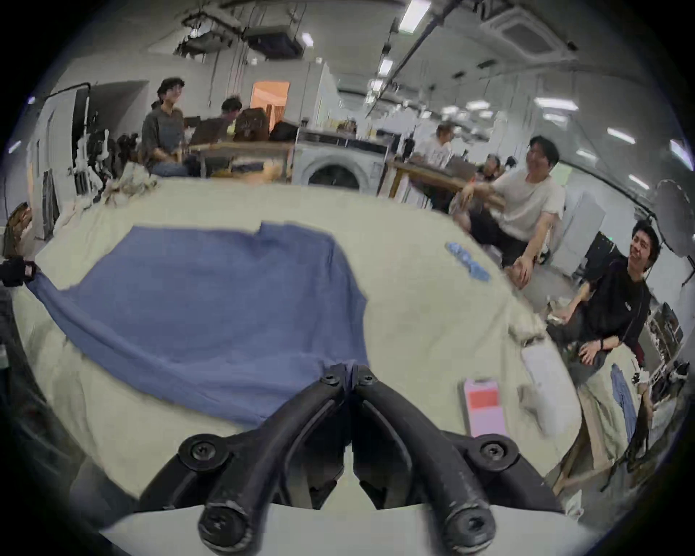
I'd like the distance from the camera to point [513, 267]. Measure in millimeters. It's 832 millimeters away.
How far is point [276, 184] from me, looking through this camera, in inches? Looks like 34.4 inches.
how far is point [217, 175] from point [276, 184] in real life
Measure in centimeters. Somewhere around 104.4 centimeters.
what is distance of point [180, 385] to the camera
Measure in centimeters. I'd say 16.8 centimeters.
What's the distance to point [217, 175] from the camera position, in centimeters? Roughly 140.7 centimeters.
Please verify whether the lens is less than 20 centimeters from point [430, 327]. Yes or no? No.
